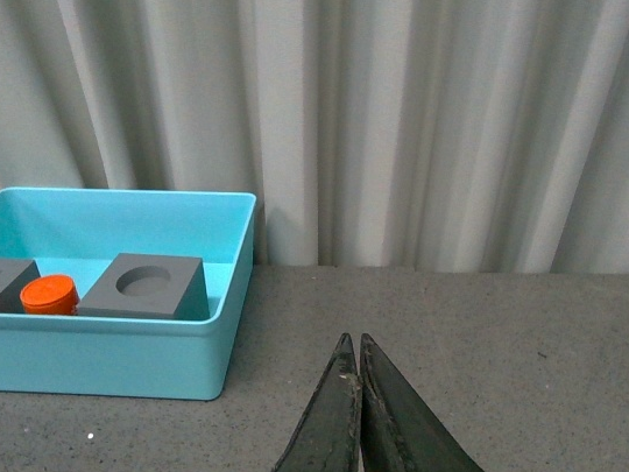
> Depth to the surface at column 408, row 368, please.
The surface at column 408, row 368 sits about 45.5 cm away.
> Ranking the surface at column 374, row 321 and the surface at column 89, row 314 by distance from the camera, which comes out farther?
The surface at column 374, row 321, by depth.
> Need depth of the surface at column 209, row 143 from the camera.
The surface at column 209, row 143 sits about 55.3 cm away.
> How far back from the lens is the surface at column 546, row 104?
The camera is 53.6 cm from the surface at column 546, row 104.
> Could you estimate how far the surface at column 168, row 212 is from the camera?
Around 57.4 cm.
> Guess how far the surface at column 19, row 15 is from the lens.
48.1 cm or so.
> Determine the distance from the surface at column 209, row 143 to the surface at column 374, row 321.
28.4 cm or so.
